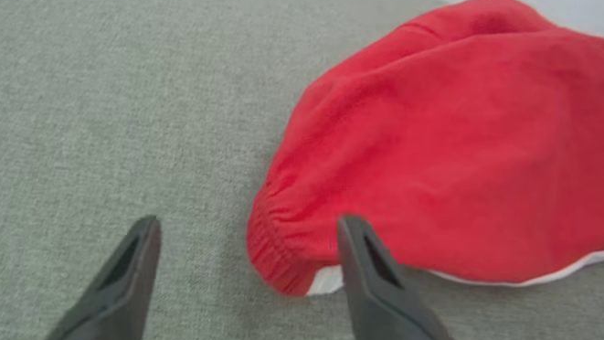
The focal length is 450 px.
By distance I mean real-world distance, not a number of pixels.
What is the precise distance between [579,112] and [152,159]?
19.0cm

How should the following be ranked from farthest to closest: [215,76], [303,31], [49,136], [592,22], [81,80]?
[592,22] > [303,31] > [215,76] > [81,80] > [49,136]

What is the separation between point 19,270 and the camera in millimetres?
144

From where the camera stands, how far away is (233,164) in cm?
19.7

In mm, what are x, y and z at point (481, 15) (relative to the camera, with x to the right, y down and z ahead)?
(88, -77, 237)

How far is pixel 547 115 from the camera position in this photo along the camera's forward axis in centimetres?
20.0

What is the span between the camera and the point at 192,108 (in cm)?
21.4

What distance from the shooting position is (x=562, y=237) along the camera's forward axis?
201 millimetres

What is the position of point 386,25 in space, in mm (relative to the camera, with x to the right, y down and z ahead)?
(59, -104, 337)

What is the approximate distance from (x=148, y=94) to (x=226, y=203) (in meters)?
0.073

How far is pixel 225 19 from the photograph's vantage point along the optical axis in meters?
0.282

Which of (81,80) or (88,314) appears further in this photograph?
(81,80)

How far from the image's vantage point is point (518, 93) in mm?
198

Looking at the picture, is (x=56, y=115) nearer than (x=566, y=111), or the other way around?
(x=56, y=115)

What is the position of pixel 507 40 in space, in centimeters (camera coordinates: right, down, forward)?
(8.9, -5.6, 20.9)

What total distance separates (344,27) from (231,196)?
0.178 meters

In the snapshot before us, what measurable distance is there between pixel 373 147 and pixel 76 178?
0.117 meters

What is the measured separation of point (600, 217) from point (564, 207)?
2.2 cm

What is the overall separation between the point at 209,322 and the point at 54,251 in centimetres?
6.2

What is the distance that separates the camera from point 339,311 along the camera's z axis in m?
0.167

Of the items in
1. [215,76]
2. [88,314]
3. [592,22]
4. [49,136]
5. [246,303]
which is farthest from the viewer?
[592,22]

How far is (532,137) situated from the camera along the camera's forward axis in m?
0.191

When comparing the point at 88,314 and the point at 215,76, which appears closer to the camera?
the point at 88,314
